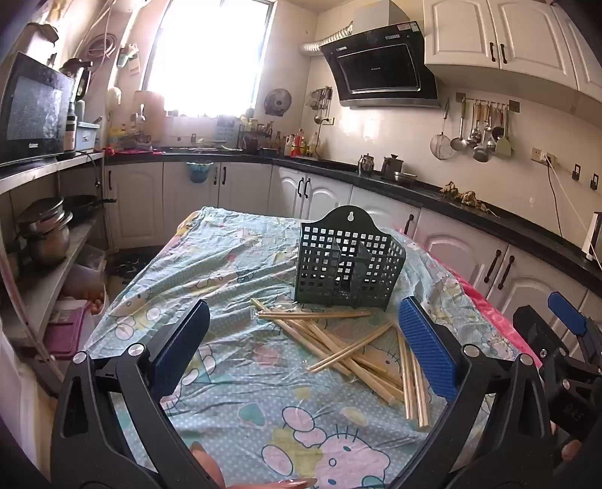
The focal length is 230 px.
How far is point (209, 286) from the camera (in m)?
0.380
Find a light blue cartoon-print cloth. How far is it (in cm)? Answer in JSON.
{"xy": [233, 271], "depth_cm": 43.7}
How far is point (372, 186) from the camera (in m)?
1.003
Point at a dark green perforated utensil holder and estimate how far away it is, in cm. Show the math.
Position in the image: (350, 263)
Opposite edges: (347, 306), (356, 206)
Apparent size = √((356 - 347)² + (306 - 206)²) = 100 px
True size ≈ 17.7 cm
Depth = focal length × true size / apparent size = 230 × 17.7 / 100 = 40.7 cm
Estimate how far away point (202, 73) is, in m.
1.579
